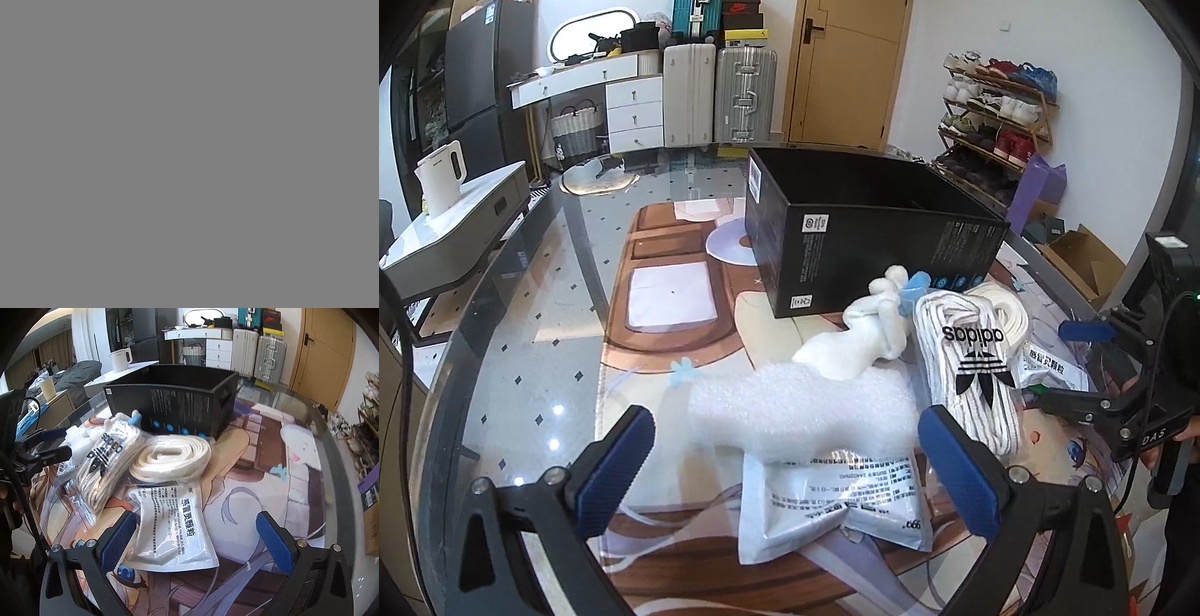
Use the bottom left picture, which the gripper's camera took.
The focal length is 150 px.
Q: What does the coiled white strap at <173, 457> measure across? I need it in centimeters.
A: 8 cm
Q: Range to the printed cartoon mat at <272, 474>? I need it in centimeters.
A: 15 cm
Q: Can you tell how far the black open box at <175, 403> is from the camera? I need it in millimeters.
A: 140 mm
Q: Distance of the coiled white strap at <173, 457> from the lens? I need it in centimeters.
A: 14 cm
